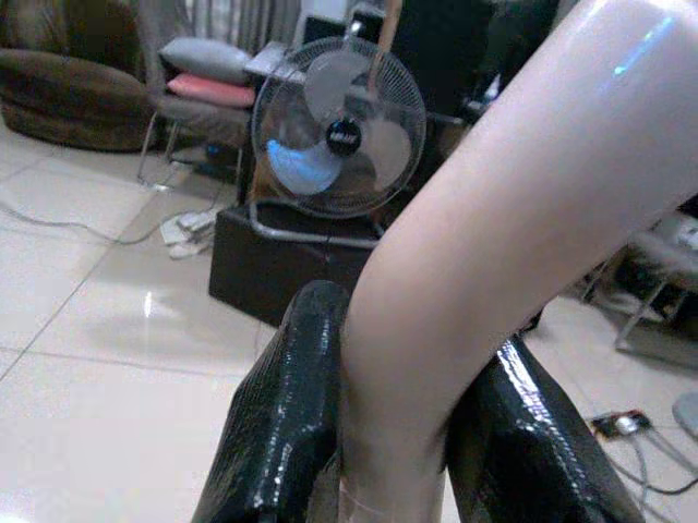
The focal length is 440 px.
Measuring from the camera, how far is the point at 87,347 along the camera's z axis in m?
1.01

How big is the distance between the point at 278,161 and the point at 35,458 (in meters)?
0.77

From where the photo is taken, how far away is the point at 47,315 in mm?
1060

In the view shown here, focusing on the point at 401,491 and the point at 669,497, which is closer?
the point at 401,491

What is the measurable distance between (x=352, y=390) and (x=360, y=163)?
40.72 inches

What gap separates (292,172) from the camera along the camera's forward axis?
3.529ft

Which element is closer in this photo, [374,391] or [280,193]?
[374,391]

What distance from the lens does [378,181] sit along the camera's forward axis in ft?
3.60

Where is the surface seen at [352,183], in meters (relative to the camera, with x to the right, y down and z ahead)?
(0.010, -0.183, 1.092)

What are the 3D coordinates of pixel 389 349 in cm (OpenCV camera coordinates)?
(0.6, 1.3, 6.3)

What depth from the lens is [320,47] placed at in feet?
3.26

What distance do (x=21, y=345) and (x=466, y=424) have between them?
3.882 ft

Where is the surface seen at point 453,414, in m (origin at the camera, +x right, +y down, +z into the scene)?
(0.016, 0.025, 0.070)

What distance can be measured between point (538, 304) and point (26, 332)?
1.22m

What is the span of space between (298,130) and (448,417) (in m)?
1.04

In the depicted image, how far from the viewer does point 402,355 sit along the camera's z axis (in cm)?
6.2

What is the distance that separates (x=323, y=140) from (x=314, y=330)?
102.5 centimetres

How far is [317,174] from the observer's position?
1074 mm

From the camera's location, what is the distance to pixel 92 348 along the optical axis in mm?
1010

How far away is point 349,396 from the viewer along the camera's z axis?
0.07 metres
